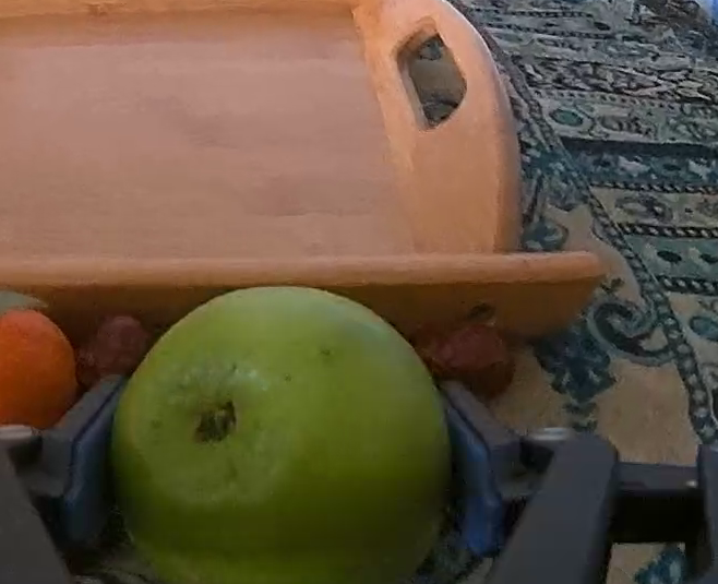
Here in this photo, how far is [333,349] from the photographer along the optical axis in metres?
0.114

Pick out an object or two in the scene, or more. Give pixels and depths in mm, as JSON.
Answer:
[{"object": "wooden tray", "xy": [30, 144], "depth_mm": 280}, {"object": "round green apple", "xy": [282, 441], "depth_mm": 106}]

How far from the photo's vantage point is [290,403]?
108mm

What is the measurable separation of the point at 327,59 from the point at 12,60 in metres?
0.147

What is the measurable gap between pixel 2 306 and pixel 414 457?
0.109 meters

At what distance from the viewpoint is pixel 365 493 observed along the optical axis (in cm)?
10.7

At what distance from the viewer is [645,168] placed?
0.311 m

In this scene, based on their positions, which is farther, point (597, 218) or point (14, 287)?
point (597, 218)

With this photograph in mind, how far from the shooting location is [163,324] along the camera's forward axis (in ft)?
0.656

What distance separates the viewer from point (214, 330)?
11.6 centimetres

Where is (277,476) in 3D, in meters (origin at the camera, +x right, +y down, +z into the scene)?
(-0.010, 0.024, 0.104)

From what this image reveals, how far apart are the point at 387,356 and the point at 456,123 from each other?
0.534 feet

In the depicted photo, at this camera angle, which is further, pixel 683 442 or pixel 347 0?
pixel 347 0

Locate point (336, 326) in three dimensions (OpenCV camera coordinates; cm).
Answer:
(-0.3, 0.5, 11.7)

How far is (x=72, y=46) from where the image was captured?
35.3 cm

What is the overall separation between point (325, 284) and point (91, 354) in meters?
0.059

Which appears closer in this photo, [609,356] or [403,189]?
[609,356]

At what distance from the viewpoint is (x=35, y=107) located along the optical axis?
304 mm
